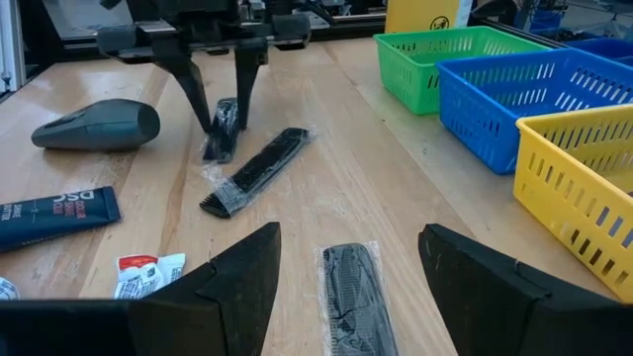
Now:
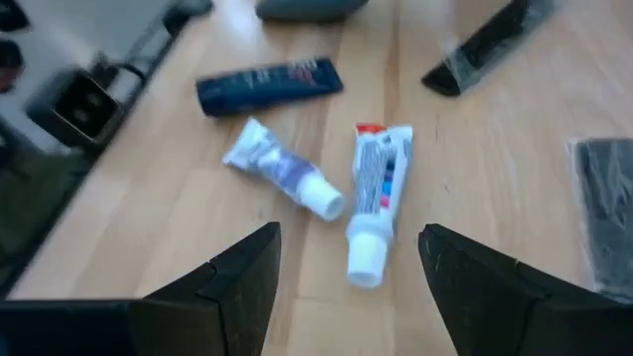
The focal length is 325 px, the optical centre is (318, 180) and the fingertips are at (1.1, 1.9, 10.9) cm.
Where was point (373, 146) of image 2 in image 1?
[135, 282]
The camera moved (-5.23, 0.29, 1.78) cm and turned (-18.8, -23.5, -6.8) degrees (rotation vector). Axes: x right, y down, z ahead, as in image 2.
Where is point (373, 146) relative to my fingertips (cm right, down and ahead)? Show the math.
Same point in image 1: (135, 282)
Lens distortion: small
With the camera's turn undone = (135, 282) rotated by (18.8, 23.5, 6.8) degrees = (285, 154)
Parallax in x = 285 − 373 = -88 px
Pixels from centre = 285 − 318 = -33 px
Depth = (focal length × move right − pixels from centre × move ahead) ÷ parallax = (325 × (-5.23) − (-33) × 1.78) ÷ (-88) = (-1699.75 − (-58.74)) ÷ (-88) = -1641.01 ÷ (-88) = 18.6 cm
Right of the camera = (x − centre x) × depth ÷ focal length = (373 − 318) × 18.6 ÷ 325 = 3.1 cm
Down from the camera = (y − centre y) × depth ÷ focal length = (146 − 180) × 18.6 ÷ 325 = -1.9 cm
Offset = (right, down, depth) − fingertips = (3.1, -1.9, 18.6) − (1.1, 1.9, 10.9) = (2.0, -3.8, 7.7) cm
Is that point where the fingertips would close? no
